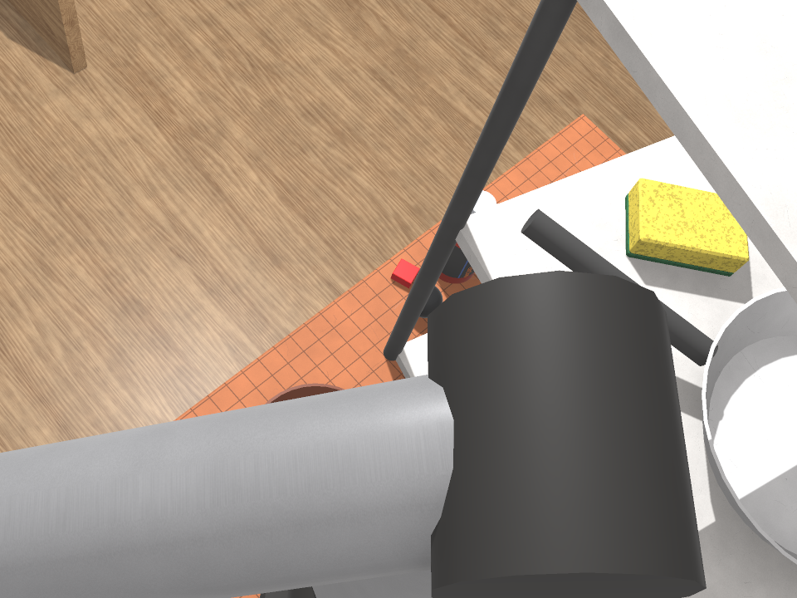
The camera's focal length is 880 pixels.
Operator: Tell me which of the sponge near 683,228 and the block near 405,273 sits nearer to the lens.
Robot: the sponge
Operator: I need to know: is pixel 427,288 nearer the camera than pixel 251,252 is? (yes/no)
Robot: yes
Operator: Distance of pixel 459,316 from the lens? A rough figure will do.
Robot: roughly 34 centimetres
Operator: Which sits closer to the camera, pixel 407,310 or pixel 443,279, in this frame?
Robot: pixel 407,310
Operator: Give me the range from the camera to pixel 568,263. A rough figure will do.
Robot: roughly 65 centimetres
Operator: Tell me the distance from the viewpoint to pixel 453,69. A rough figure will do.
Robot: roughly 227 centimetres
